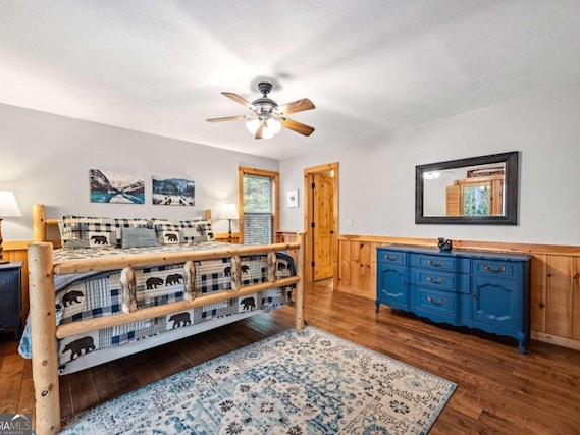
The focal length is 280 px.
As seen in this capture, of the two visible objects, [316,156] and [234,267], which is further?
[316,156]

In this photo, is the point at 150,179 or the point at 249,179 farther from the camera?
the point at 249,179

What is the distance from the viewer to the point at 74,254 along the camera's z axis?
2.68 m

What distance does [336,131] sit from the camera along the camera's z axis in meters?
3.77

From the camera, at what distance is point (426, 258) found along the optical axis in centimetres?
298

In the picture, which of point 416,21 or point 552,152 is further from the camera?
point 552,152

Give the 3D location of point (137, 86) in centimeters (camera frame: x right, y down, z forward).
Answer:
(-136, -118, 248)

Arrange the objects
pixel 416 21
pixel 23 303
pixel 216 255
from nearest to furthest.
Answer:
1. pixel 416 21
2. pixel 216 255
3. pixel 23 303

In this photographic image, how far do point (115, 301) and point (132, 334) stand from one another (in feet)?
0.86

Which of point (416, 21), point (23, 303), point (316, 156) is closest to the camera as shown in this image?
point (416, 21)

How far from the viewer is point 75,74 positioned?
2.29m

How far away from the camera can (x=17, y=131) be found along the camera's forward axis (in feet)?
9.79

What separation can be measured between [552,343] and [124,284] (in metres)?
3.66

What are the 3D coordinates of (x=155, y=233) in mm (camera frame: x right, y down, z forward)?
(-1705, 206, 3517)

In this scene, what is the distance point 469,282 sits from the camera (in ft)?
8.81

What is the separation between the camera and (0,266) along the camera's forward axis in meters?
2.56

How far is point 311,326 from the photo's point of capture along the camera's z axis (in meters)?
2.95

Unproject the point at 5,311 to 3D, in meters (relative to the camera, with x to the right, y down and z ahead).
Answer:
(-2.61, 0.86, 2.55)

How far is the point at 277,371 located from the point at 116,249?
227 cm

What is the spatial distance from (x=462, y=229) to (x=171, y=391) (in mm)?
3221

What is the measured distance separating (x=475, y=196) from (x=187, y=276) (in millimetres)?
3065

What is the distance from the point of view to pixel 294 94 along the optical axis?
102 inches

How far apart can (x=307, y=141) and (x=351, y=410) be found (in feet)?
11.2
